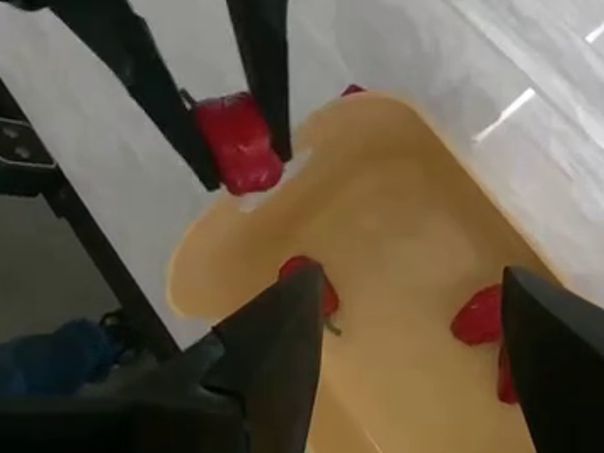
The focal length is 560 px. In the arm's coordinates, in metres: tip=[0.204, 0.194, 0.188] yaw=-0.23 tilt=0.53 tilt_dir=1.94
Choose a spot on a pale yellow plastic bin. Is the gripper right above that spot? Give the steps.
Pale yellow plastic bin: at (380, 220)
Going straight down, the gripper lands at: (497, 248)
Offset right in the picture: about -0.065 m
Offset up in the picture: about 0.015 m
Picture right, in the arm's axes = (cos(yaw), sin(yaw)) = (cos(-0.23), sin(-0.23)) = (0.974, -0.228)
Picture up, in the arm's axes = (-sin(yaw), cos(yaw)) = (0.228, 0.974)
Move = offset right * picture right + offset up * picture up = -0.065 * (0.974, -0.228) + 0.015 * (0.228, 0.974) = (-0.060, 0.029) m
Target = tip + move = (0.204, 0.194) + (-0.060, 0.029) = (0.144, 0.223) m
Distance to move = sqrt((-0.060)^2 + 0.029^2) = 0.067 m
Lined up (within 0.02 m)? 0.067 >= 0.02, so no
